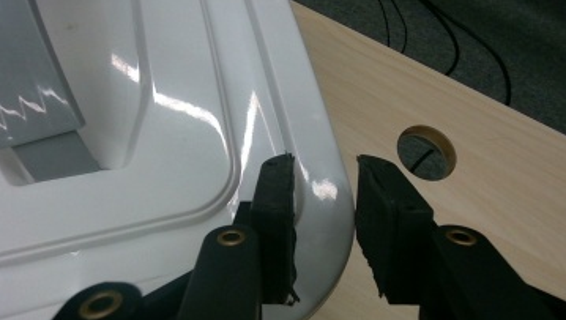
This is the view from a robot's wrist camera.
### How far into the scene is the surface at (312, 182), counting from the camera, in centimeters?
11.6

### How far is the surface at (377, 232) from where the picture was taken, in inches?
3.3

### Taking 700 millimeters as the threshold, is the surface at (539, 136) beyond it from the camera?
Nope

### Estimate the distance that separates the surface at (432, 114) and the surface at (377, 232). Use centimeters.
24.2

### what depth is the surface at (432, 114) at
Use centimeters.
29.2

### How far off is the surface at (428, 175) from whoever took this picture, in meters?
0.273

